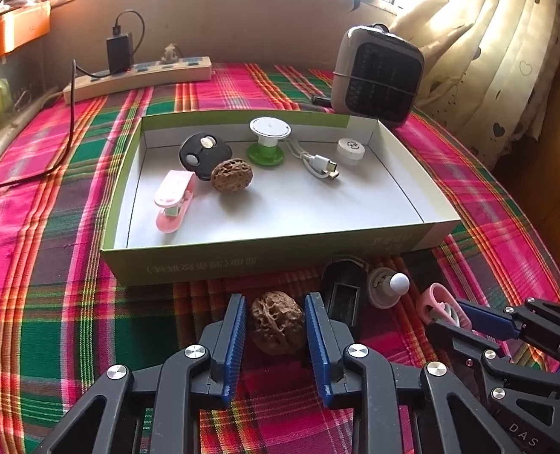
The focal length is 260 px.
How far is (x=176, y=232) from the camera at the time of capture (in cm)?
16.2

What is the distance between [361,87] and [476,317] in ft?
0.922

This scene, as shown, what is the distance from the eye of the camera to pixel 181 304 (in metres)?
0.134

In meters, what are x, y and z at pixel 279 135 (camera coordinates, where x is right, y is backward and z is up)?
(0.000, -0.201, 0.073)

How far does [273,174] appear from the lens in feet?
0.710

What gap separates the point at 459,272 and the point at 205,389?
0.213 m

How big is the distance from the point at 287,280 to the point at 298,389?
64mm

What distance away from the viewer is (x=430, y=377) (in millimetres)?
60

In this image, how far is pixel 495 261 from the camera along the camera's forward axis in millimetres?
202

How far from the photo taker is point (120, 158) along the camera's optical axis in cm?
20.5

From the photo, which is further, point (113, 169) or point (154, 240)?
point (113, 169)

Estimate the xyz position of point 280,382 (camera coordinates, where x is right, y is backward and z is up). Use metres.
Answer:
(0.001, -0.116, -0.078)

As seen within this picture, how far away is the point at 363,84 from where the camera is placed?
0.281m

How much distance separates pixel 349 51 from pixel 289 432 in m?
0.358

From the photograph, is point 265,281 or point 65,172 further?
point 65,172

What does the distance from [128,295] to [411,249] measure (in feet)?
0.643

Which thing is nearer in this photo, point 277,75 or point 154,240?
point 154,240

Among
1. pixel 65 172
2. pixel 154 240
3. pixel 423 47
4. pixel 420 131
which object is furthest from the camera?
pixel 423 47

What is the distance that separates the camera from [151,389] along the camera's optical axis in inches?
2.41

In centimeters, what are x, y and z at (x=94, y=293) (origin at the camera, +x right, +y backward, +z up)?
(-11.1, -12.5, -3.9)

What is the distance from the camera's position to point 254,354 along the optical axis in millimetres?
124

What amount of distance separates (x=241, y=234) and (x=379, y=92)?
26.2 centimetres

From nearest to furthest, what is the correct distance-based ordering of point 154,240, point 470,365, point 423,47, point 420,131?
1. point 470,365
2. point 154,240
3. point 420,131
4. point 423,47
